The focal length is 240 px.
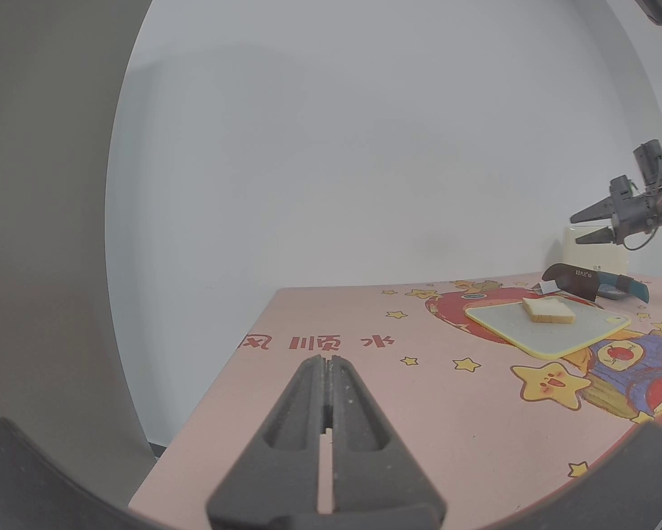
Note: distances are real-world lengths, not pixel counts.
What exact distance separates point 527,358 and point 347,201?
512 millimetres

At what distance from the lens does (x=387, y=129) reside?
0.588 meters

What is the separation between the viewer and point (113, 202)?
0.563 m

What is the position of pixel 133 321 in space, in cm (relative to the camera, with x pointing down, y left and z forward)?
(19.7, 63.6, 61.5)

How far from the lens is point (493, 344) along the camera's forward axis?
26.3 centimetres

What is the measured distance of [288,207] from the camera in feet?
1.970

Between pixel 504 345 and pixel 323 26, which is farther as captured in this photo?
pixel 323 26

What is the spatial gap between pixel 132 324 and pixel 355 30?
3.938 feet

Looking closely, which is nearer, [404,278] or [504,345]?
[504,345]

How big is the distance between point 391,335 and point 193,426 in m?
0.262

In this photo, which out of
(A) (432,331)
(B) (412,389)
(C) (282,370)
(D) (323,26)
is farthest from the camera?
(D) (323,26)

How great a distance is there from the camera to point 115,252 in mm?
584

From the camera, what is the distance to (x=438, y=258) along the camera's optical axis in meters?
0.641

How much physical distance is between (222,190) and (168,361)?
565 mm

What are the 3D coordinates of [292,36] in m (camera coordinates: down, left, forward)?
(-0.711, 0.116, 0.530)

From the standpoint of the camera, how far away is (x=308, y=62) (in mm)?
547

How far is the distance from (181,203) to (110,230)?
0.971 feet

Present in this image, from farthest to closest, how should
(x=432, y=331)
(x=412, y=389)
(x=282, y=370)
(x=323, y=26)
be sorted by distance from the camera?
(x=323, y=26) → (x=432, y=331) → (x=282, y=370) → (x=412, y=389)

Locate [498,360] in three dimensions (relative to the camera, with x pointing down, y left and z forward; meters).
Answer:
(0.111, -0.189, 0.226)

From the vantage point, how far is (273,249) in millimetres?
612

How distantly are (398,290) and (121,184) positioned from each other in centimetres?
88.9

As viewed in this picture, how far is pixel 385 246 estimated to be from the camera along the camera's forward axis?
628 mm

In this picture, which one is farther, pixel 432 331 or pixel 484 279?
pixel 484 279
